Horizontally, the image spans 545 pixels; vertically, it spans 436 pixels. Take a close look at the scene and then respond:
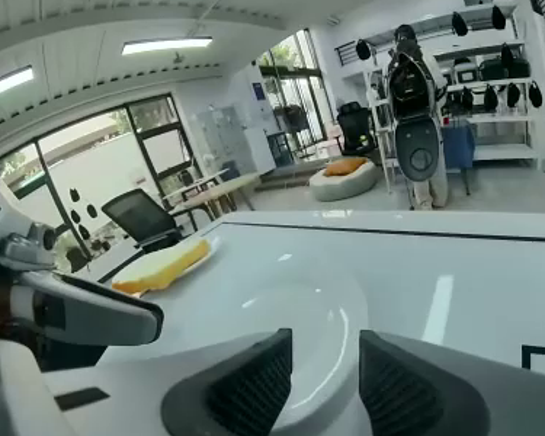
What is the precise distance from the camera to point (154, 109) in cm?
393.1

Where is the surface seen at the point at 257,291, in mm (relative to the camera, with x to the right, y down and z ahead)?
(-16, 73, 216)

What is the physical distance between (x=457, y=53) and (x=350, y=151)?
187.9 cm

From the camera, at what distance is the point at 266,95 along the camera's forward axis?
5091mm

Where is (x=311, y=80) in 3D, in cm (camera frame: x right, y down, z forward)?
(95.5, -390.9, 555.7)

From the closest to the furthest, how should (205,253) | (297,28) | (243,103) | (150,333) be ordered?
(150,333), (205,253), (297,28), (243,103)

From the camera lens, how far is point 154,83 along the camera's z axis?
359.6 cm

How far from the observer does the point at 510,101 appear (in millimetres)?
1214

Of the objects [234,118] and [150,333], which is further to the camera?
[234,118]

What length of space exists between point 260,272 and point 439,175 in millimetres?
1694

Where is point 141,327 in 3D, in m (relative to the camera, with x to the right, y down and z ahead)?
(-0.093, 0.073, 0.137)

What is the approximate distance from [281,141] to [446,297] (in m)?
5.397

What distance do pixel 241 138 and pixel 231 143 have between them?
26.1cm

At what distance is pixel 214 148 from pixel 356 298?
4.282 meters

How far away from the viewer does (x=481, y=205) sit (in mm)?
1300

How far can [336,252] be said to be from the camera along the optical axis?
8.76 inches

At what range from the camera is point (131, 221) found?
1.476 m

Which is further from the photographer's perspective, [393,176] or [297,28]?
[297,28]

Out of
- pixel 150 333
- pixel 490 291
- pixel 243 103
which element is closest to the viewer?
pixel 490 291

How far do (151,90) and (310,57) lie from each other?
14.091 ft

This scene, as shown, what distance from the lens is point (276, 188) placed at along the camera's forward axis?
14.149 feet

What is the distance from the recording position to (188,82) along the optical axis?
4024 mm
